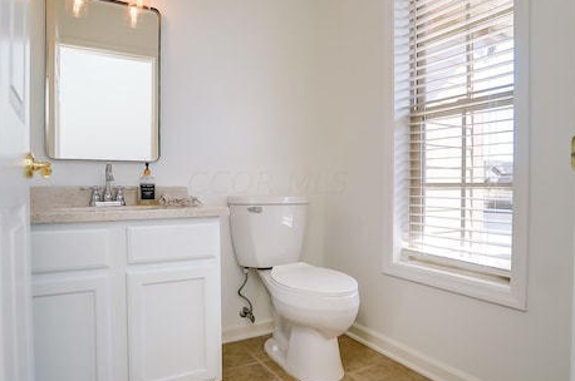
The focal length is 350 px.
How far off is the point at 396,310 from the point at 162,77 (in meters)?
1.86

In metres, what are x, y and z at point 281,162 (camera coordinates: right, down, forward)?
(-0.04, -0.20, 2.40)

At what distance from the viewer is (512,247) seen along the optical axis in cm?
150

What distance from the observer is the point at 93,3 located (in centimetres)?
174

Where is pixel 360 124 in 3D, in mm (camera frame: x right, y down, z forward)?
(453, -416, 2221)

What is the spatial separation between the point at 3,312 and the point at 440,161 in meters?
1.88

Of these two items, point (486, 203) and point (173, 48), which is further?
point (173, 48)

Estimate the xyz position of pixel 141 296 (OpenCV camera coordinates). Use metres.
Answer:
(-0.58, 0.42, 1.38)

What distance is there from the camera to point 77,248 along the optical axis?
1264 millimetres

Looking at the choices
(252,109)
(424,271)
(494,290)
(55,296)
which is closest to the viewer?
(55,296)

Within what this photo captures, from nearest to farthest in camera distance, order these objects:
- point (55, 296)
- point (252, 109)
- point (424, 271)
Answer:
1. point (55, 296)
2. point (424, 271)
3. point (252, 109)

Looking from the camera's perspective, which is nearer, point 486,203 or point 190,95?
point 486,203

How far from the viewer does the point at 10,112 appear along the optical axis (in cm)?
58

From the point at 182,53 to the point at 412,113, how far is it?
4.49 feet

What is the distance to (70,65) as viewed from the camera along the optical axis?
5.58 ft

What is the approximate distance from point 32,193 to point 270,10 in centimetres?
180

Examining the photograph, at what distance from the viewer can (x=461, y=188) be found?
176 centimetres

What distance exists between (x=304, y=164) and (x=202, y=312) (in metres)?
1.31

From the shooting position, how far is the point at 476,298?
1.62m

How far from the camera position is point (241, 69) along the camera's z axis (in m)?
2.22

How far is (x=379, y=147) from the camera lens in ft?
6.87

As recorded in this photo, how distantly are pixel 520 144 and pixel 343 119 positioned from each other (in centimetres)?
108

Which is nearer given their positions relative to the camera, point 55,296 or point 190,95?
point 55,296
